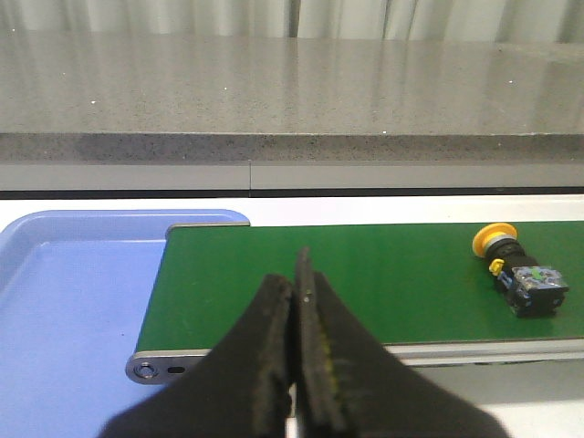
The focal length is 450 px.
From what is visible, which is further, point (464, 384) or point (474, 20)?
point (474, 20)

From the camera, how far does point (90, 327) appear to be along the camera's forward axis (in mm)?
399

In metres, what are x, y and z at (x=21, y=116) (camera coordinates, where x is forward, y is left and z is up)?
(0.577, 0.344, 0.107)

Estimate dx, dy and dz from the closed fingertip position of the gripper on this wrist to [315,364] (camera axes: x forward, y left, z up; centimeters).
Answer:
(-4.4, -0.4, 0.7)

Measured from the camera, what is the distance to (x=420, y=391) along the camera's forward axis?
2.39 inches

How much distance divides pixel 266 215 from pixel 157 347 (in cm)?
28.6

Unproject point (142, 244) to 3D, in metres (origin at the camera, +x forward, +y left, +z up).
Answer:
(0.506, 0.168, -0.048)

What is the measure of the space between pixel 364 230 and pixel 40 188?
16.58 inches

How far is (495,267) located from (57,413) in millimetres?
352

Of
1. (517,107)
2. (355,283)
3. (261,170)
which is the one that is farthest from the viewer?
(517,107)

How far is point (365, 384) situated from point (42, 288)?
1.491 feet

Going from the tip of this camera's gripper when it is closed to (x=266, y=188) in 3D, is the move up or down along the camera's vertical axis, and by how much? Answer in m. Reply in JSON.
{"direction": "up", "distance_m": 0.050}

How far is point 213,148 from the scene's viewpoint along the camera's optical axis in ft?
1.860

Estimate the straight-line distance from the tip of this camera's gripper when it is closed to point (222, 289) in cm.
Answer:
24.9

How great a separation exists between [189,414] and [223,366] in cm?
1.5

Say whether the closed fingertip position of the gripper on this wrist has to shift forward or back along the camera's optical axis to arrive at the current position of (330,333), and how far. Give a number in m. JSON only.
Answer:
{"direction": "back", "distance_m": 0.036}

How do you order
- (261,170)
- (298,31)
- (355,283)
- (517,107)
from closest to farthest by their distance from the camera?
(355,283) < (261,170) < (517,107) < (298,31)

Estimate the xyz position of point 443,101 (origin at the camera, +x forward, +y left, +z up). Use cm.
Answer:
(69.9, -23.4, 15.3)

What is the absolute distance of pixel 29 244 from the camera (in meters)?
0.485

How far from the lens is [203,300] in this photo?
1.128 feet

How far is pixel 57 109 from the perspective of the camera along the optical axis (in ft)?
1.971

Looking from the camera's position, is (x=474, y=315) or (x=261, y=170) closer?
(x=474, y=315)

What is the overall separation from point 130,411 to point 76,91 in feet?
2.302

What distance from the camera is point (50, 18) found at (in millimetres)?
1017

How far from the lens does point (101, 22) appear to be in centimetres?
103.8

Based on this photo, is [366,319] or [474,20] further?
[474,20]

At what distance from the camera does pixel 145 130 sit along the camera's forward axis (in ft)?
1.812
